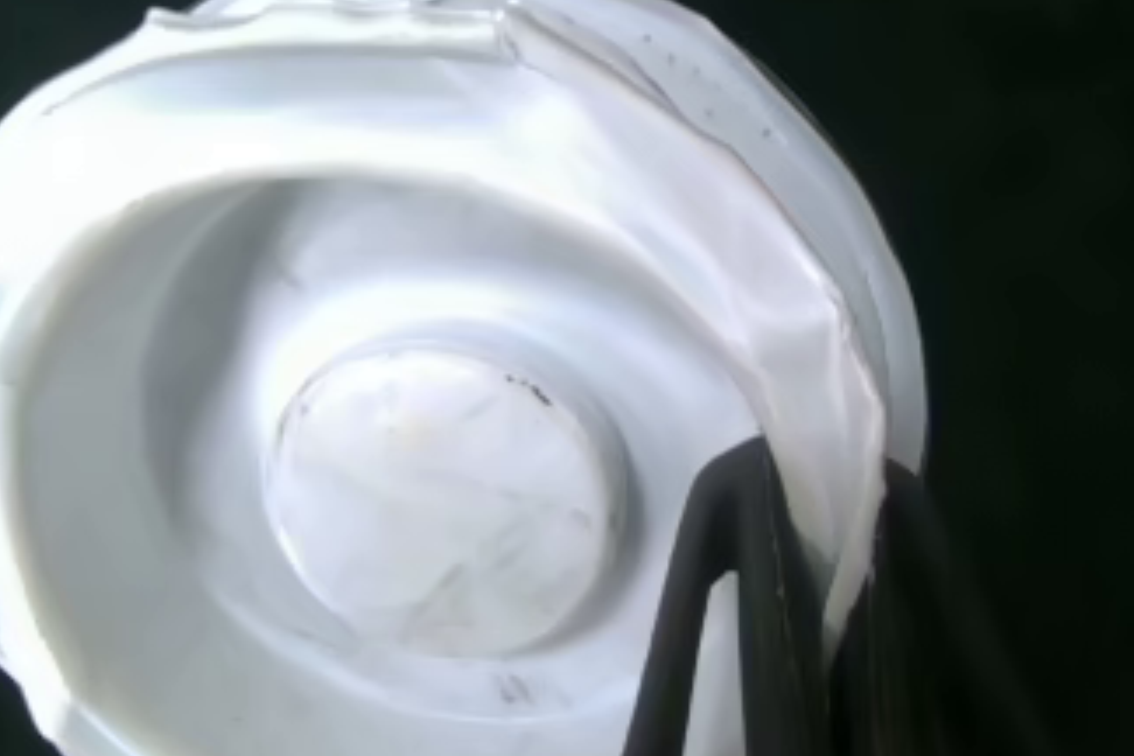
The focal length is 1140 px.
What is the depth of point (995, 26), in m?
0.135
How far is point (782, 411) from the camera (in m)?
0.101
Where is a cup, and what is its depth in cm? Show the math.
Position in the image: (379, 491)
Endpoints: (50, 741), (748, 53)
Span in the image = sqrt((748 - 50)^2 + (741 - 53)^2) = 980 px
True span: about 10.5 cm
Distance from the camera = focal length * true span / span in the image = 1140 * 10.5 / 980 = 12.2 cm
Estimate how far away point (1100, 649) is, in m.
0.170
